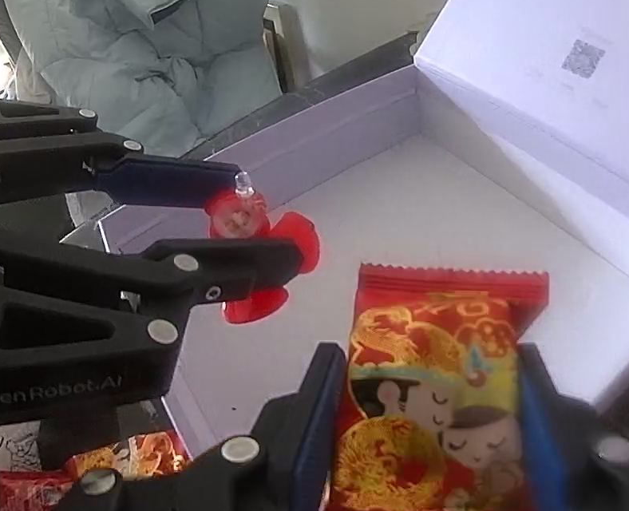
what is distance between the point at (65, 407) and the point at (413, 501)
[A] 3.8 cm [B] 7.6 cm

[B]

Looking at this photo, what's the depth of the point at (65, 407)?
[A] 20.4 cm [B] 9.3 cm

[B]

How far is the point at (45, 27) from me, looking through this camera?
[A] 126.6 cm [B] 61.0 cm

[B]

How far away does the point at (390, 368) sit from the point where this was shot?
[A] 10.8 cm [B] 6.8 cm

[A]

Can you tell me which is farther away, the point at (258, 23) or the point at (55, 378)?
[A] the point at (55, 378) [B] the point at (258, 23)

[B]

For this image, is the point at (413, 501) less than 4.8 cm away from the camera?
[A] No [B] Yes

[A]

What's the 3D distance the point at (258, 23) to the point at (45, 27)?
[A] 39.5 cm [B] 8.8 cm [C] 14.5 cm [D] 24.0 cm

[A]

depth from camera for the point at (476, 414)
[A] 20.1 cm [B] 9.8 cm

[B]

